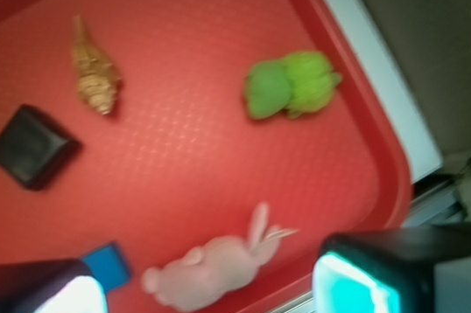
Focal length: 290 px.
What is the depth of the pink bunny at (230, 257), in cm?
19.8
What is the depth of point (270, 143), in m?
0.219
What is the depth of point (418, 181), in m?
0.235
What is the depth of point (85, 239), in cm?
21.1
